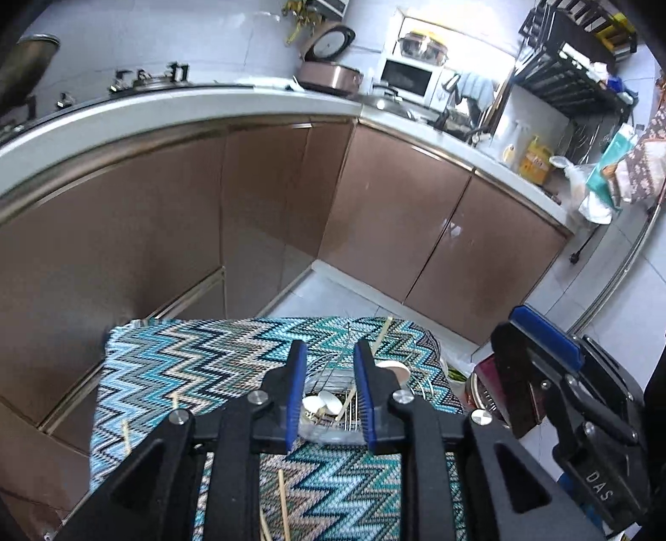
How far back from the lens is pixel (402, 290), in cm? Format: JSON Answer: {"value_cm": 110.0}
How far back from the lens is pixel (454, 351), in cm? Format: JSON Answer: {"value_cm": 105.7}
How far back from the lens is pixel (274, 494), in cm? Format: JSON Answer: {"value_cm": 22.9}
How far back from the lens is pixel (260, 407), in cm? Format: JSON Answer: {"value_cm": 7.1}
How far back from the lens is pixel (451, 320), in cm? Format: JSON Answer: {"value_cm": 106.2}
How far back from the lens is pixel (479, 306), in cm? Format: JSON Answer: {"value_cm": 96.8}
